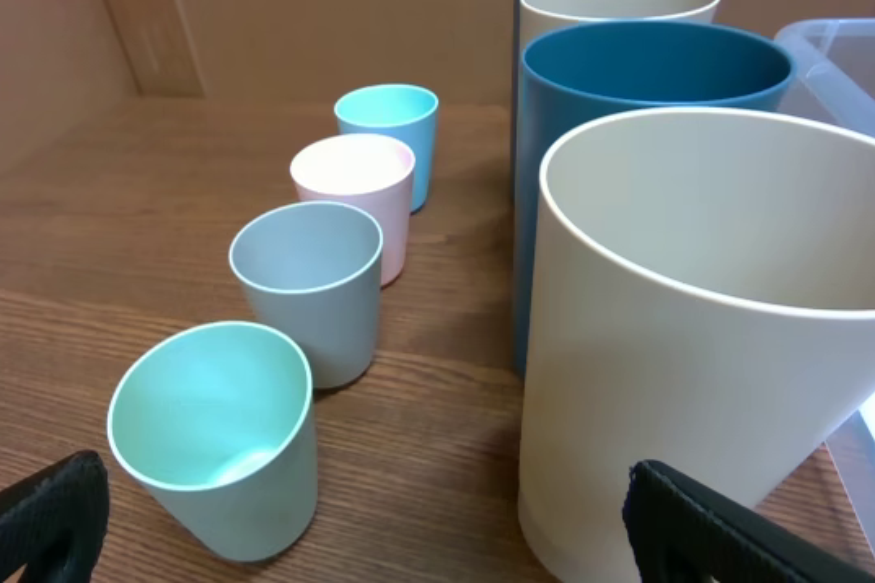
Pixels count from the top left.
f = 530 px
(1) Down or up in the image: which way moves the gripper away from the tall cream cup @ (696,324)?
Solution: down
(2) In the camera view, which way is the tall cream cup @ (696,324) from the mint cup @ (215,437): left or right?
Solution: right
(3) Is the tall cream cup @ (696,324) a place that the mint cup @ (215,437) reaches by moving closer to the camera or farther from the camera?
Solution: closer
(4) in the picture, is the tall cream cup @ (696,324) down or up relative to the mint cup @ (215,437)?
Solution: up
